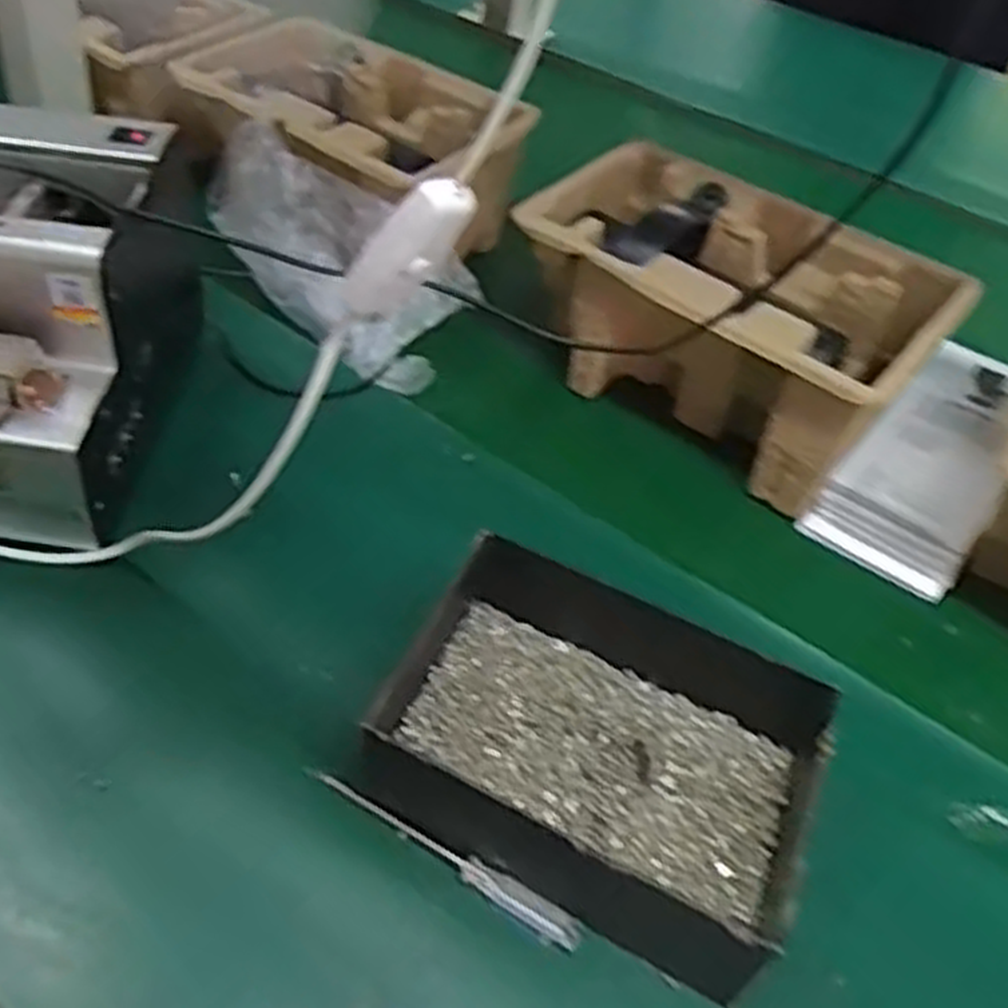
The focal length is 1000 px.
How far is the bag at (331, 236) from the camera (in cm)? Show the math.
Edges: (226, 145), (451, 317)
Real size parallel to the image plane ≈ 17.8 cm
Apparent size = sqrt((451 - 226)^2 + (317 - 145)^2) = 283 px
Depth = focal length * real size / apparent size = 1000 * 17.8 / 283 = 62.9 cm
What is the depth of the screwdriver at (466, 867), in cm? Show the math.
Edges: (316, 771), (579, 945)
Real size parallel to the image plane ≈ 12.6 cm
Apparent size = sqrt((579 - 316)^2 + (945 - 771)^2) = 315 px
Depth = focal length * real size / apparent size = 1000 * 12.6 / 315 = 40.0 cm
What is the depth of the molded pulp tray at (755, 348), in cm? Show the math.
Edges: (516, 204), (879, 416)
Real size parallel to the image plane ≈ 25.1 cm
Apparent size = sqrt((879 - 516)^2 + (416 - 204)^2) = 420 px
Depth = focal length * real size / apparent size = 1000 * 25.1 / 420 = 59.8 cm
